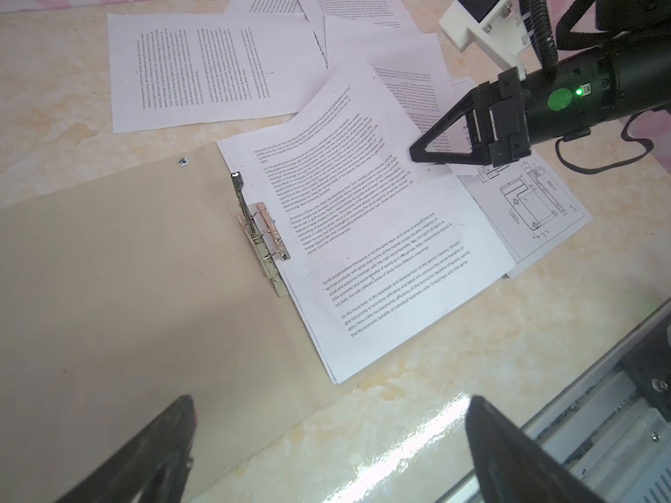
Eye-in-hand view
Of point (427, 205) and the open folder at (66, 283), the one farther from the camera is point (427, 205).
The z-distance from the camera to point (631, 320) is 364 millimetres.
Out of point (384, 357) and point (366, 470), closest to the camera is point (366, 470).
